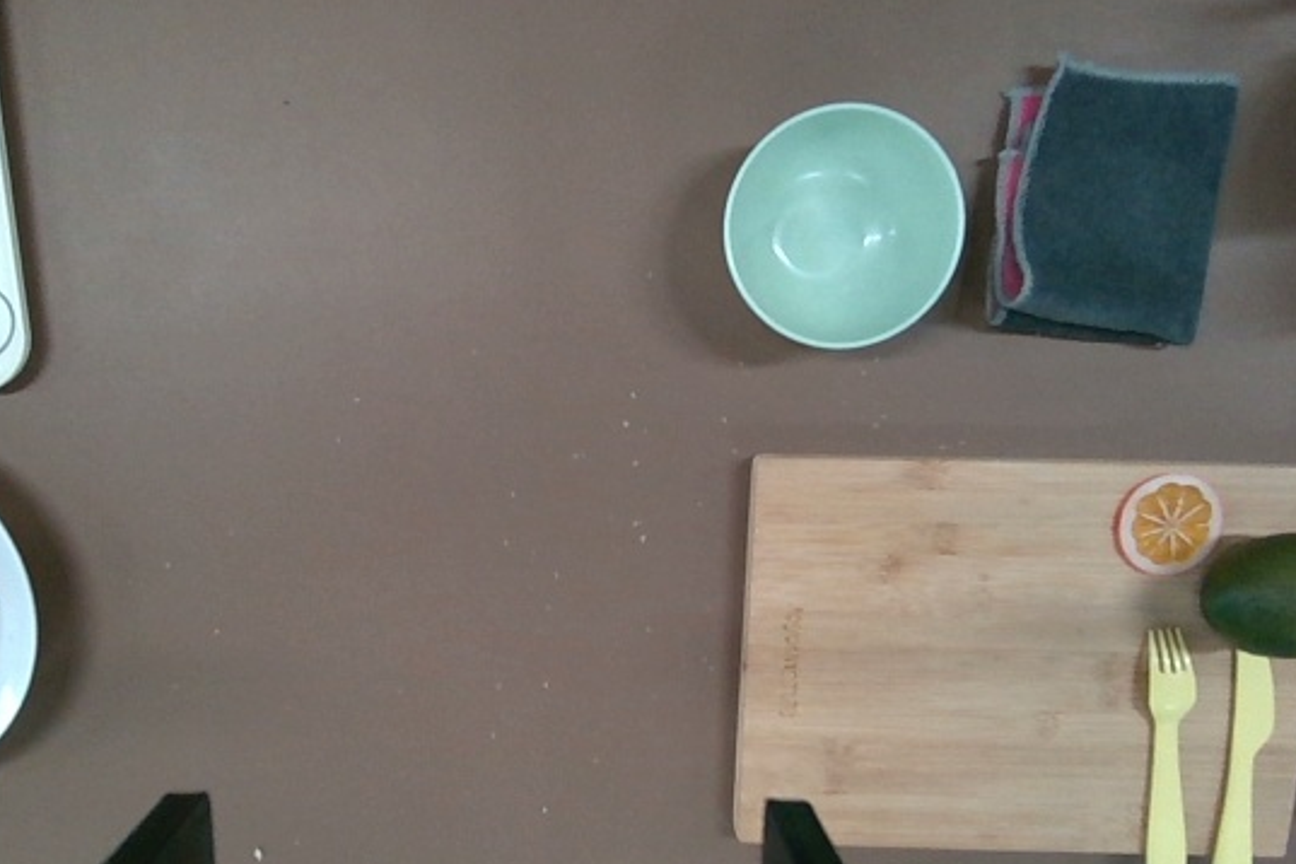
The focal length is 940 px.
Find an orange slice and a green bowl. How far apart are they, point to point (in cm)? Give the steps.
Orange slice: at (1171, 515), depth ≈ 52.1 cm
Green bowl: at (845, 213), depth ≈ 50.5 cm
Difference in the image plane ≈ 25.1 cm
Depth difference = 52.1 - 50.5 = 1.6 cm
Straight-line distance = √(difference in the image plane² + depth difference²) = √(25.1² + 1.6²) = 25.2 cm
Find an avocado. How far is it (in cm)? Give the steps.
Location: (1263, 585)
Edges: (1262, 536), (1262, 655)
Size in pixels = 655 - 536 = 119 px
True size ≈ 6.3 cm
Distance = focal length · true size / size in pixels = 940 · 6.3 / 119 = 49.8 cm
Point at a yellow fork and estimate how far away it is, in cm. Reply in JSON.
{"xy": [1171, 676], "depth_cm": 53.1}
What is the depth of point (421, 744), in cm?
58.4
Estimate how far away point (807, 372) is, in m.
0.53
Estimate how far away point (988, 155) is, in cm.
50.9
